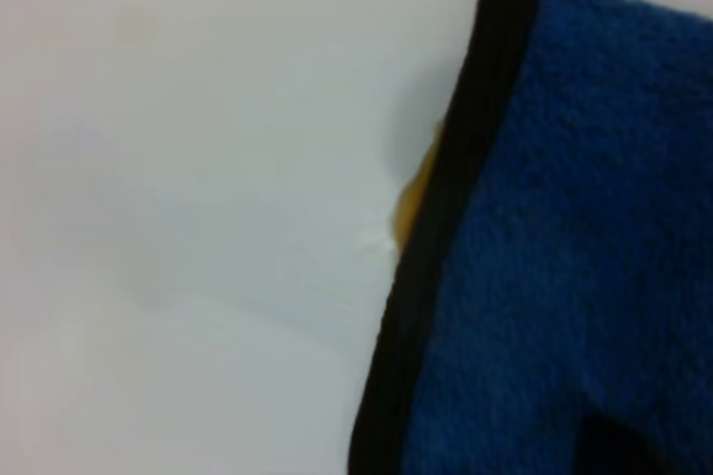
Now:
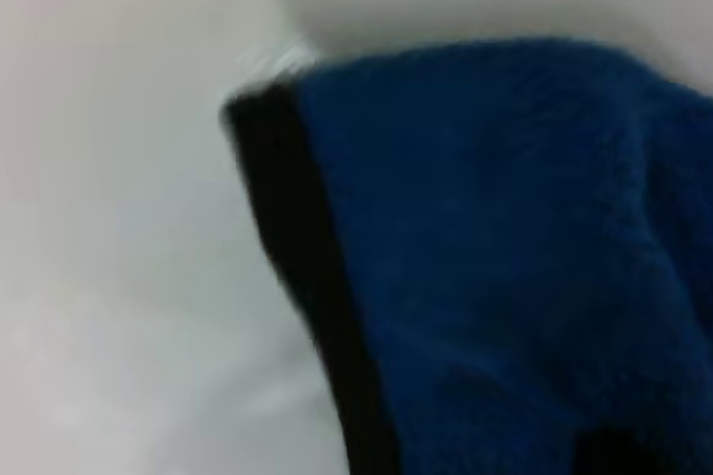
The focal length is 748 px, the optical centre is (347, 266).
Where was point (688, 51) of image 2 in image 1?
out of view
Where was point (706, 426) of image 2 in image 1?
on the gripper
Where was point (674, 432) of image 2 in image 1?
on the gripper
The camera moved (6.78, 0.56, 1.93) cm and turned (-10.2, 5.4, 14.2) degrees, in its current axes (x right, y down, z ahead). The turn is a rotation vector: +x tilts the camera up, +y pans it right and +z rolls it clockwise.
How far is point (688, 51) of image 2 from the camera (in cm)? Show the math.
Same point in image 1: out of view, so can't triangulate
Depth ≈ 12.8 cm
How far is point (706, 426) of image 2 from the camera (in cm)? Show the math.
Same point in image 1: it moves with the camera, so can't triangulate
Depth ≈ 11.6 cm
